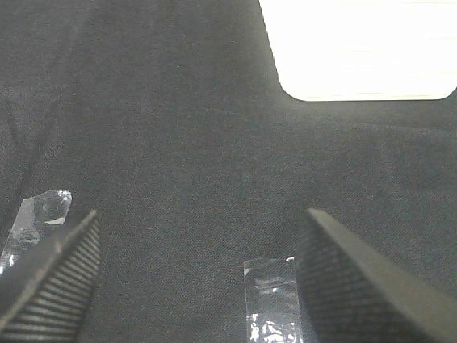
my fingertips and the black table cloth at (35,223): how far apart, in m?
Something like 0.295 metres.
